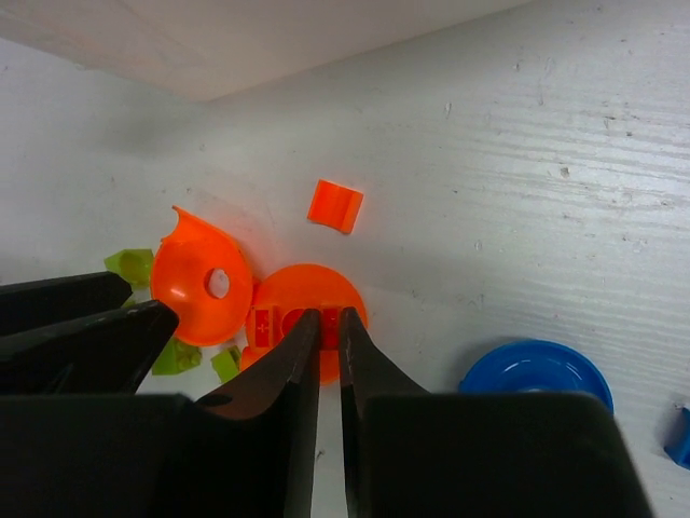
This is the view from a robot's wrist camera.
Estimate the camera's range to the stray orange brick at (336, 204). Approx. 160 millimetres
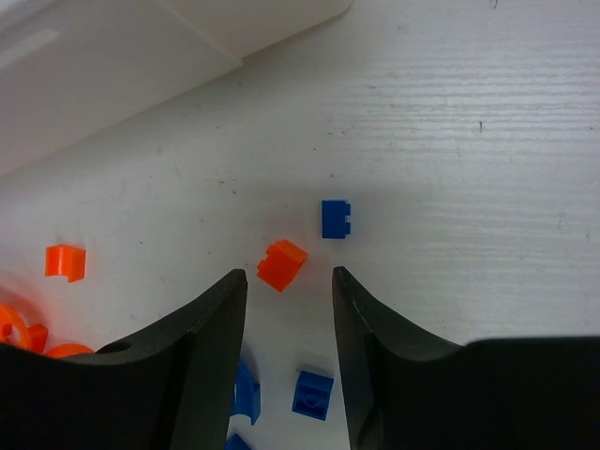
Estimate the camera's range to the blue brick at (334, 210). Approx. 154 millimetres
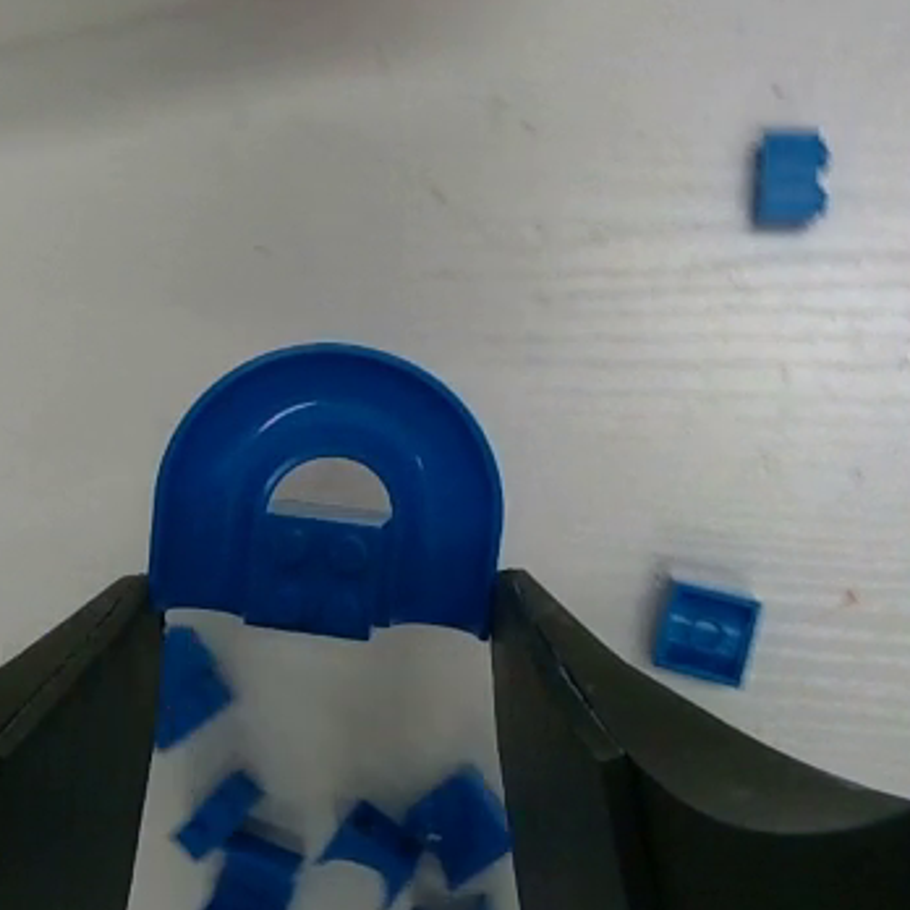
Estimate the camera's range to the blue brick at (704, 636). Approx. 181 millimetres
